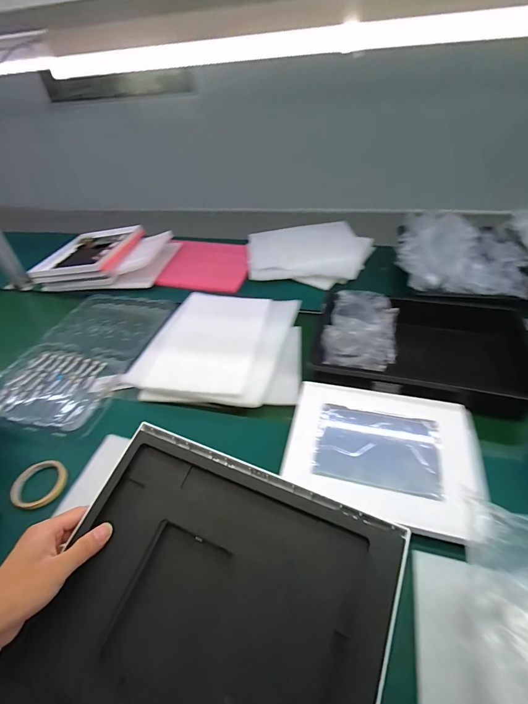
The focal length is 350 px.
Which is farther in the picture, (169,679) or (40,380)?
(40,380)

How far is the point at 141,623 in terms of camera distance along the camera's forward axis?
29.7 centimetres

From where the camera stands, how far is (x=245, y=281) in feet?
3.514

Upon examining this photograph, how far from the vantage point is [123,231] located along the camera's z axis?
1233 millimetres

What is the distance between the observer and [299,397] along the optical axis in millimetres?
712

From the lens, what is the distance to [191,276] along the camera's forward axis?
1.102 metres

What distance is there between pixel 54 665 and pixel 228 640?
141mm

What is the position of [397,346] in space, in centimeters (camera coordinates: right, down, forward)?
(31.8, -1.3, 82.3)

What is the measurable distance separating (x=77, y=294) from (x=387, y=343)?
0.966 m

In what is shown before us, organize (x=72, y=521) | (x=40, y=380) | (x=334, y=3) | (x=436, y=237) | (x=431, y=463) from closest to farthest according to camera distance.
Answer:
(x=334, y=3)
(x=72, y=521)
(x=431, y=463)
(x=40, y=380)
(x=436, y=237)

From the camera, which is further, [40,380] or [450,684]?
[40,380]

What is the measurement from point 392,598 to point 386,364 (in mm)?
555

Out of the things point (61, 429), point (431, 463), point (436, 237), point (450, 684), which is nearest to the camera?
point (450, 684)

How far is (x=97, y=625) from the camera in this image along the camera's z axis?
0.973 ft

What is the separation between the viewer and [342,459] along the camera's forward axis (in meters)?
0.590

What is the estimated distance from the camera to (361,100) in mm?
1533

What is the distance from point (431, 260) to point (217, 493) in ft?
2.642

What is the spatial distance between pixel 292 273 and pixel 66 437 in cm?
74.1

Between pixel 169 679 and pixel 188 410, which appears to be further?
pixel 188 410

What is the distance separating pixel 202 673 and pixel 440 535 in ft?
1.242

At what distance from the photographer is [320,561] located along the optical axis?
12.31 inches

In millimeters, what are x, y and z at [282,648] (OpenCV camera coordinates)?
(15, 240, 279)

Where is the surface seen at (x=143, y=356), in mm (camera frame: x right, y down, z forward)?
(-287, 10, 819)
